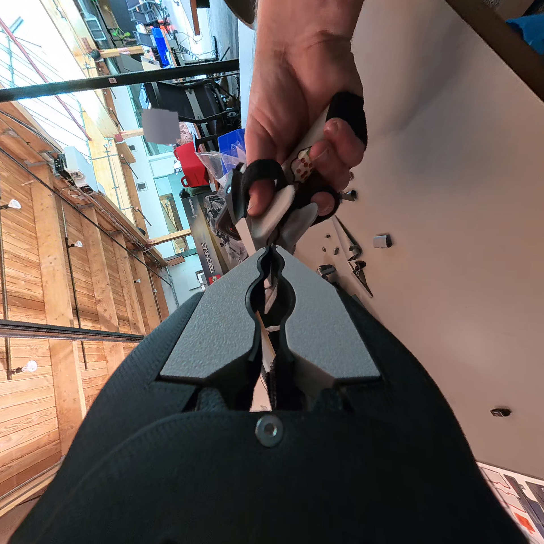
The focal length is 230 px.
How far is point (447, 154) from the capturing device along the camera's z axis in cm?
18.9

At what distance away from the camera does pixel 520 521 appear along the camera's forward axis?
0.23 metres

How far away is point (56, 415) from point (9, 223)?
266.3cm

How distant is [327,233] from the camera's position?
1.380 feet

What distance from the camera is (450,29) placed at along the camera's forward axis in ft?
0.53

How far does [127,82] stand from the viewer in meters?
1.22

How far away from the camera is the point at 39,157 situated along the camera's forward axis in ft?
12.74

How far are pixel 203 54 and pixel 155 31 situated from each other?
610 millimetres

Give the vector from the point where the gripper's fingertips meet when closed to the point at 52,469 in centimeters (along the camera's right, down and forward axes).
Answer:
(-236.0, 213.5, 230.3)

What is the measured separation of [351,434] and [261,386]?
1.601ft

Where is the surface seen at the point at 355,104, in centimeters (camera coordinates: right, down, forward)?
(6.4, -12.9, 17.5)

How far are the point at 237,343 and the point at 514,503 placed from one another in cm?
36.8

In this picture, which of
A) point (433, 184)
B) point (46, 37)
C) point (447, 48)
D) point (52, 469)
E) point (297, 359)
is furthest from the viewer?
point (46, 37)

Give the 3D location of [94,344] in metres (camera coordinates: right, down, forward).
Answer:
(-3.153, 1.294, 4.048)

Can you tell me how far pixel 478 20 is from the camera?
0.15 meters

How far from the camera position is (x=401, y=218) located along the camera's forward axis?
9.95 inches

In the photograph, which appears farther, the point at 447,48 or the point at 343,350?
the point at 447,48

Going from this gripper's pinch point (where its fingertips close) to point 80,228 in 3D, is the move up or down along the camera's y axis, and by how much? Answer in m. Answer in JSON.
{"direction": "up", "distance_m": 0.910}

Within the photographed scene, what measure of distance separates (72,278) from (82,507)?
211.96 inches

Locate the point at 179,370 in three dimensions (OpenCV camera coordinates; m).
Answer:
(-0.027, 0.028, 0.065)

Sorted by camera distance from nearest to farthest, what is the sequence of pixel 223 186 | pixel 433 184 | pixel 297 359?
1. pixel 297 359
2. pixel 433 184
3. pixel 223 186

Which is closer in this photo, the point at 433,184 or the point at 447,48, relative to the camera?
the point at 447,48

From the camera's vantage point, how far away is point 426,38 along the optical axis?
0.579ft

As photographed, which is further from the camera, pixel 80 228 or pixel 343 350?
pixel 80 228

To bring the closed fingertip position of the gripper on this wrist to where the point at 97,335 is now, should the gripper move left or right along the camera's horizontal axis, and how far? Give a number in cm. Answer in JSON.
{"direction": "left", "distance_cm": 270.1}

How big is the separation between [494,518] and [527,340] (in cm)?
20.8

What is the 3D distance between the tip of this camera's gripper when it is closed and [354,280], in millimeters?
275
